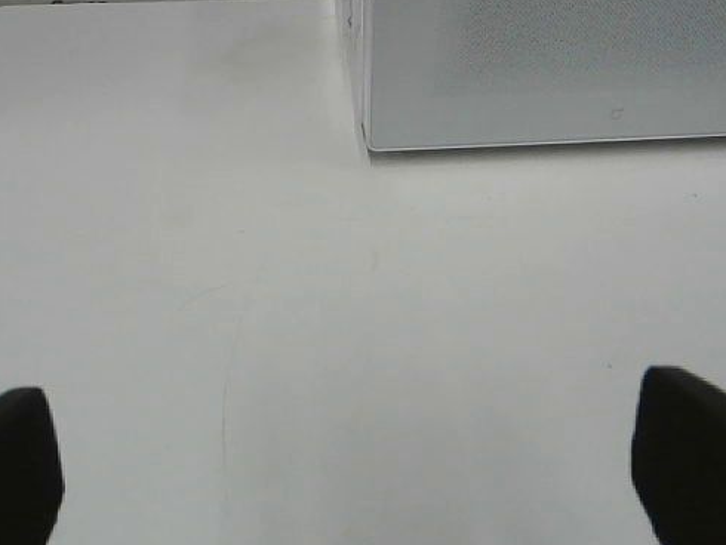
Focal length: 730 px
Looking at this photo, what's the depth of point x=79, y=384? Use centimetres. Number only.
41.1
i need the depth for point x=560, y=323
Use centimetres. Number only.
43.9
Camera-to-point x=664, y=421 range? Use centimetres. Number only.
11.3
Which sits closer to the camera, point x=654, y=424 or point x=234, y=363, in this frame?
point x=654, y=424
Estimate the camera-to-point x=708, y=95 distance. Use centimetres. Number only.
50.9
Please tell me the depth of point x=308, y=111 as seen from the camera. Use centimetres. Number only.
58.2
